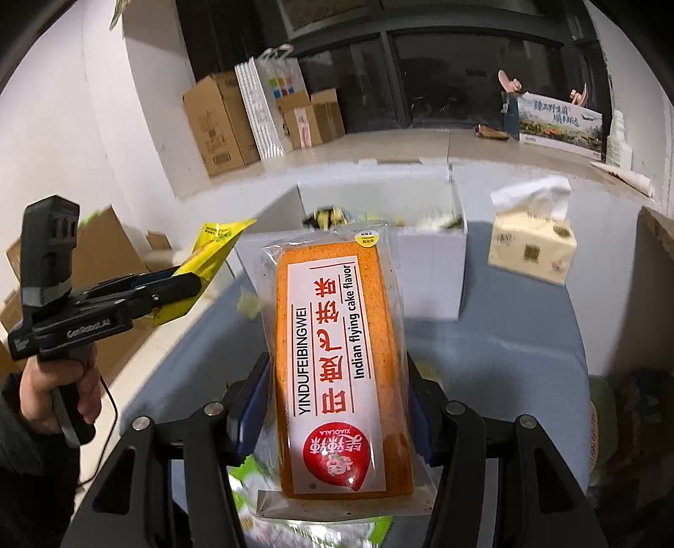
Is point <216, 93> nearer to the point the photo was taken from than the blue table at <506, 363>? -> No.
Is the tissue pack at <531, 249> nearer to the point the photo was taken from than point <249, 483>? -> No.
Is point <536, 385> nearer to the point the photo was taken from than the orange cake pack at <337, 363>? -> No.
